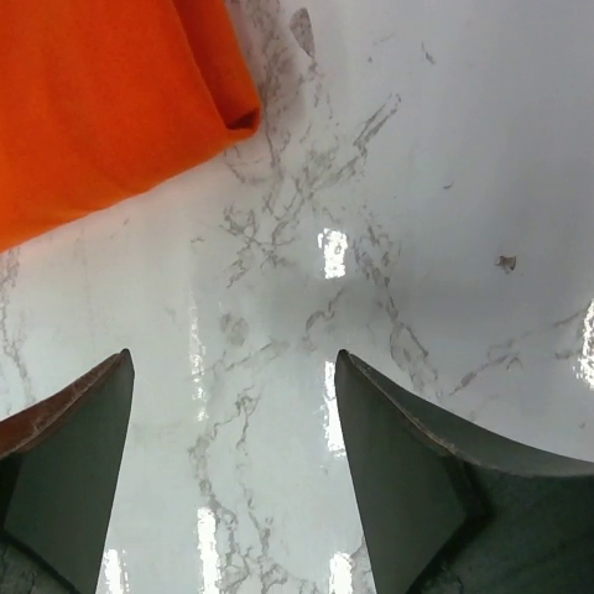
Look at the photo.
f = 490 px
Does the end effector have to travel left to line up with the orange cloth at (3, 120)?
yes
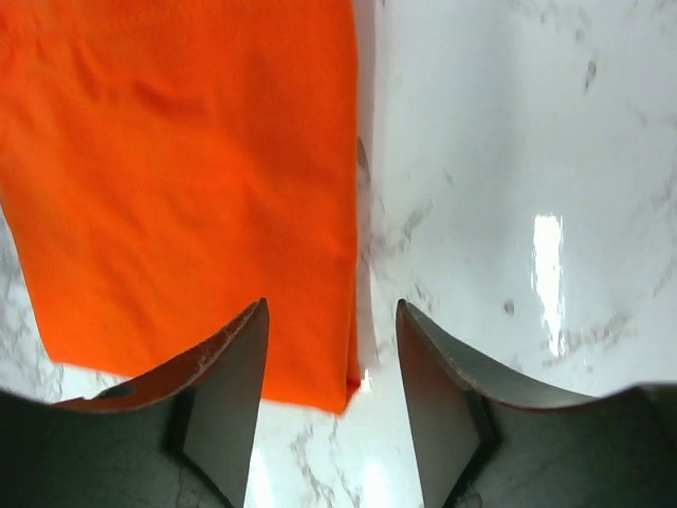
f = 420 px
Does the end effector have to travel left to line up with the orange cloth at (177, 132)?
yes
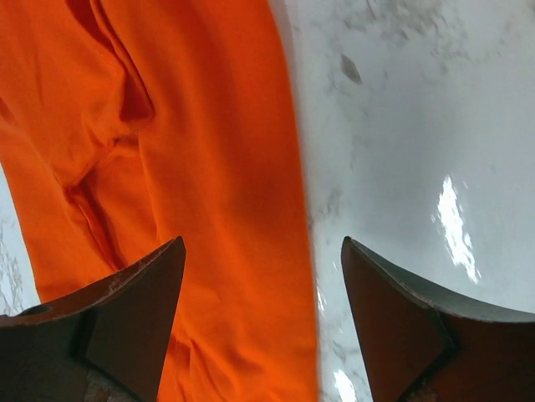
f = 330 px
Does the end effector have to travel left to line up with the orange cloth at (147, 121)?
yes
